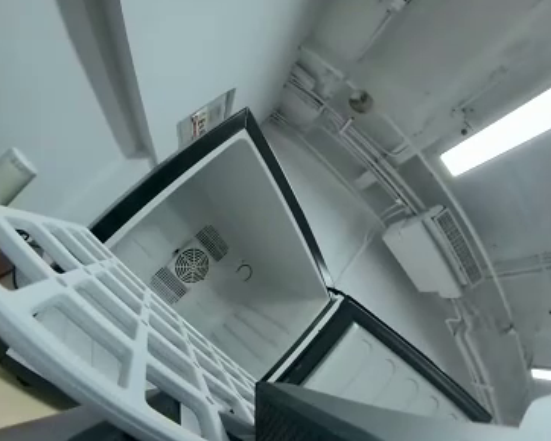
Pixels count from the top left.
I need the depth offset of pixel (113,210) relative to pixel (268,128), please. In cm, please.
-255.9
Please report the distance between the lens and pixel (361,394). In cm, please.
34.6
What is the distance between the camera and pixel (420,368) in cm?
36.3
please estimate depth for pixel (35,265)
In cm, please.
5.1
